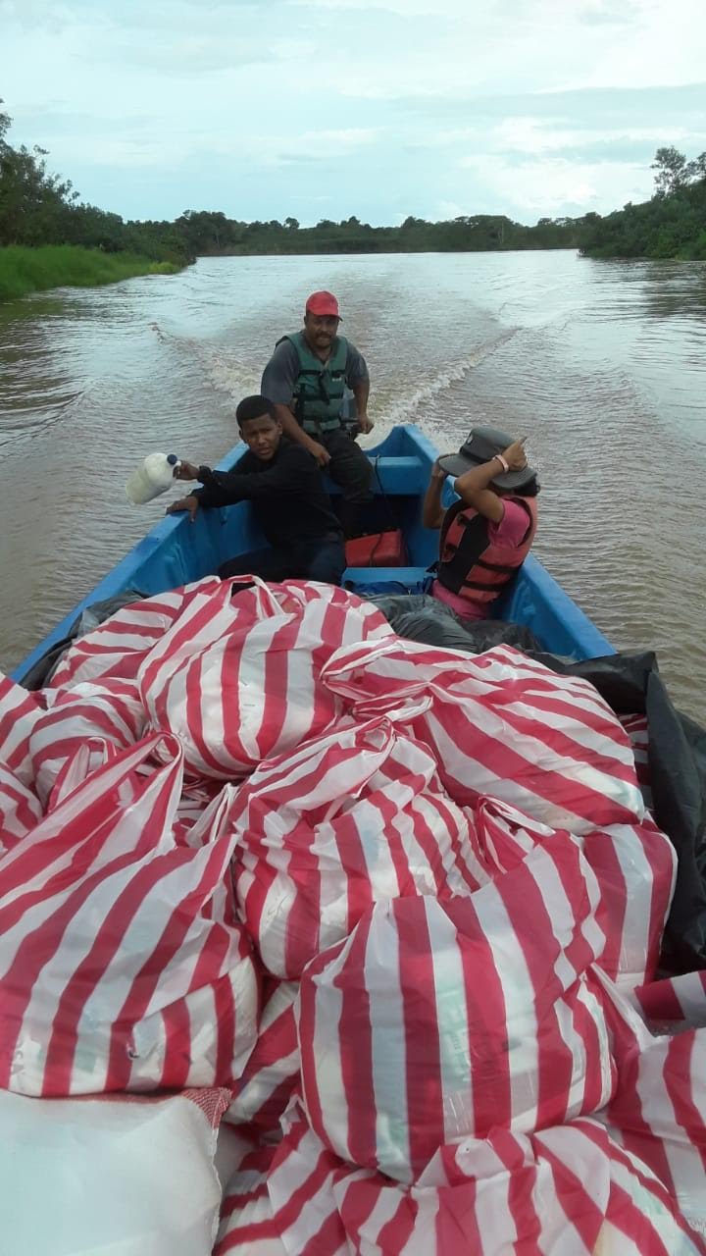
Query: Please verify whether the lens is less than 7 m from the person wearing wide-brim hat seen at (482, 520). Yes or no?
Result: Yes.
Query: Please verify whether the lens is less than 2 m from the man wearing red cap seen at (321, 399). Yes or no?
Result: No.
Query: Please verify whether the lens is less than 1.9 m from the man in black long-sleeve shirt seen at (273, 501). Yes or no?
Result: No.
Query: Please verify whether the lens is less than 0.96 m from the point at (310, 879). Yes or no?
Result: No.
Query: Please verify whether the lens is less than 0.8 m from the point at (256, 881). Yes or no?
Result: No.
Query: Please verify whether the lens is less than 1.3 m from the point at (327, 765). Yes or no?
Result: No.
